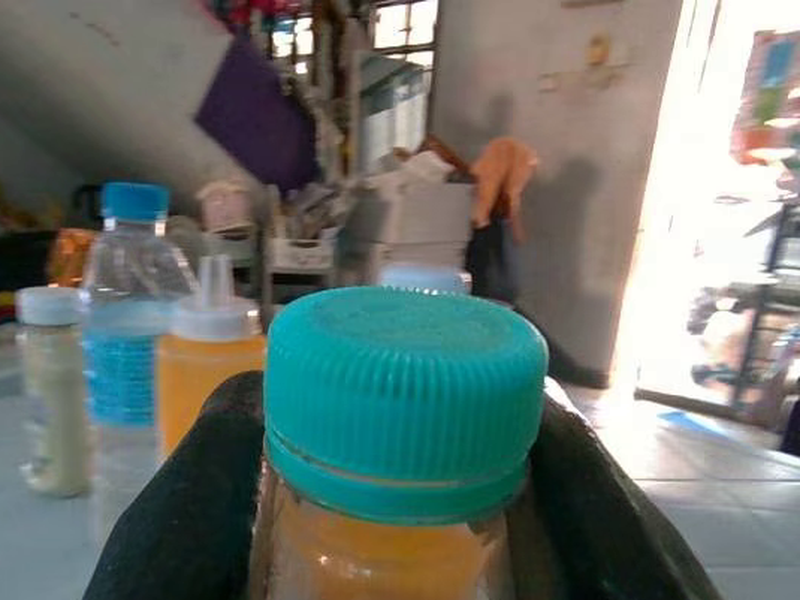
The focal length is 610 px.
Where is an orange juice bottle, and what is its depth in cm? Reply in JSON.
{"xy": [213, 343], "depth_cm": 25.3}
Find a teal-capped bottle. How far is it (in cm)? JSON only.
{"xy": [405, 395], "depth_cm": 5.7}
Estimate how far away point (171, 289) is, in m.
0.309
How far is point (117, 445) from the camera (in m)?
0.326
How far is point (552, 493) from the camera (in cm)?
6.5
